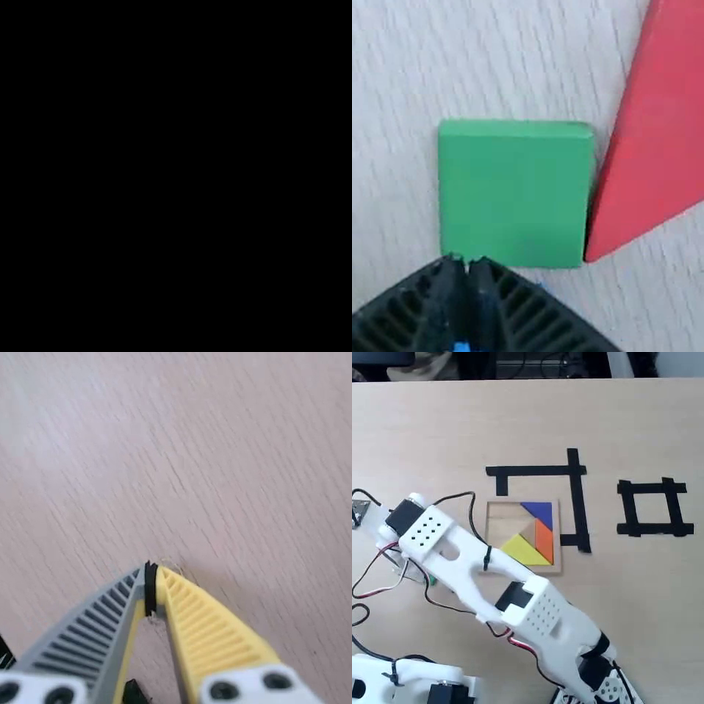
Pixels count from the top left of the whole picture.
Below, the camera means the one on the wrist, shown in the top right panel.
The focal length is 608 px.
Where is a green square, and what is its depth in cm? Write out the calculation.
Pixel: (518, 191)
Endpoints: (438, 191), (590, 195)
Size in pixels = sqrt((590 - 438)^2 + (195 - 191)^2) = 152 px
Actual size: about 3.6 cm
Distance from the camera = focal length * actual size / size in pixels = 608 * 3.6 / 152 = 14.4 cm
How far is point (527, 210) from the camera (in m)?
0.148
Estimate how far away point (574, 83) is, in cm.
14.3
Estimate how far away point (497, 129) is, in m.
0.142
